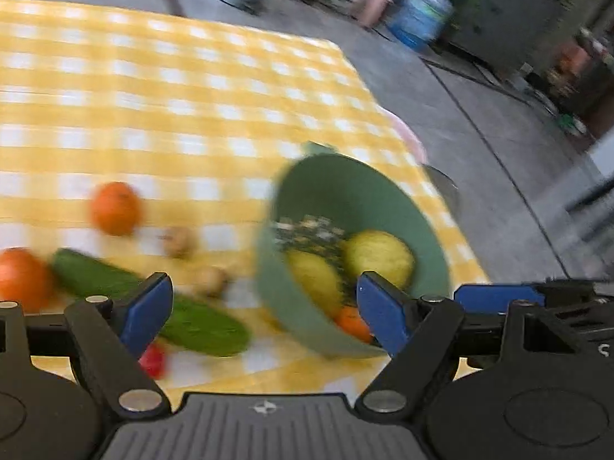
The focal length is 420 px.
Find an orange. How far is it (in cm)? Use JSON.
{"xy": [115, 207], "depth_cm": 31.1}
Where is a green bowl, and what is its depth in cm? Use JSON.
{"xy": [329, 184], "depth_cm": 40.1}
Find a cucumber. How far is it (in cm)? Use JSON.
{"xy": [199, 328], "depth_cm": 27.4}
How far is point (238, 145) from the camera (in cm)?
46.0
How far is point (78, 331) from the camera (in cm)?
8.0
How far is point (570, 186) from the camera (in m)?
2.566
